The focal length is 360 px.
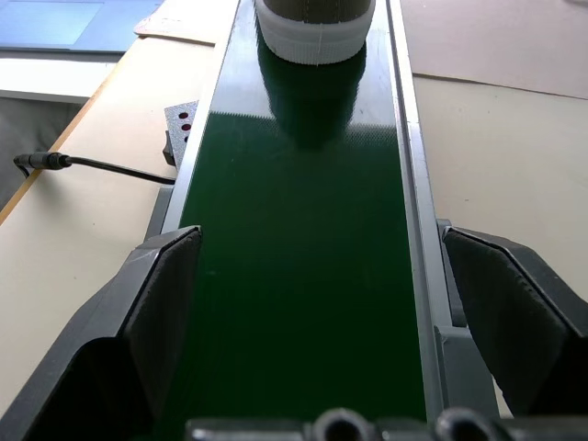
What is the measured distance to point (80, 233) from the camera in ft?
0.669

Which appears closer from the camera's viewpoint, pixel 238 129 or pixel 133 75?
pixel 238 129

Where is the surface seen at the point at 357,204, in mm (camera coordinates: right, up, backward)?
(26, 6, -146)

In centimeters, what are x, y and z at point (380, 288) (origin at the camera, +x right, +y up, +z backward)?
(3.1, -2.5, -13.0)

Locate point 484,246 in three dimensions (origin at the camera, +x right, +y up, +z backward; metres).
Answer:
(0.044, -0.006, -0.083)

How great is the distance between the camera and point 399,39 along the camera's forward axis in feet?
0.696

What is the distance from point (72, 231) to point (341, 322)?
0.168 metres

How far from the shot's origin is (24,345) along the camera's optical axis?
0.171 metres

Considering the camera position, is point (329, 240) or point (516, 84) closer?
point (329, 240)

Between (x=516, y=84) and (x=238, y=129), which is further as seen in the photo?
(x=516, y=84)

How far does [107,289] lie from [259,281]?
2.45 inches

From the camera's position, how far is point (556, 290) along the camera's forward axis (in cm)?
6.6

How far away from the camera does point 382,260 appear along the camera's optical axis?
0.137 meters

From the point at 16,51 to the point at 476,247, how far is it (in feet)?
1.469

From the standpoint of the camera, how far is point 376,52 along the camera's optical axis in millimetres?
203

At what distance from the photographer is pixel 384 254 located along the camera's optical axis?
13.9 cm

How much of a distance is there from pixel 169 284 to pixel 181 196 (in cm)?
7.5

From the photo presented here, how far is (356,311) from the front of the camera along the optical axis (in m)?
0.120

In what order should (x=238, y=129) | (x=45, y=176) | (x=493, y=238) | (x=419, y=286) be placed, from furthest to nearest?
(x=45, y=176) → (x=238, y=129) → (x=419, y=286) → (x=493, y=238)

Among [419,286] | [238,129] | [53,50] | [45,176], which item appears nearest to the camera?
[419,286]

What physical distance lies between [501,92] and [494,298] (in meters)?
0.231

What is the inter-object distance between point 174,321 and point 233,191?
0.077 metres

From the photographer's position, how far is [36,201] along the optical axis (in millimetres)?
216
